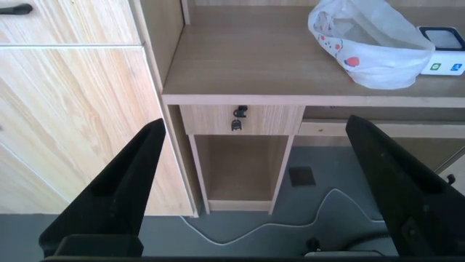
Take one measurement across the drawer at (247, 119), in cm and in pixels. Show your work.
True size ≈ 29.3 cm
Endpoints: (183, 119), (301, 119)
Size in the image = 301 - 183 = 118 px
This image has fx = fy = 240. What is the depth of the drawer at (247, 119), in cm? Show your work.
Depth = focal length · true size / size in the image = 240 · 29.3 / 118 = 59.6 cm
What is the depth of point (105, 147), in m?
0.667
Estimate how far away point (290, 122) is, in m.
0.591
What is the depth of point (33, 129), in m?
0.618
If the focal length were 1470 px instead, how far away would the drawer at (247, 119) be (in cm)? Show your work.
Depth = focal length · true size / size in the image = 1470 · 29.3 / 118 = 365.0 cm
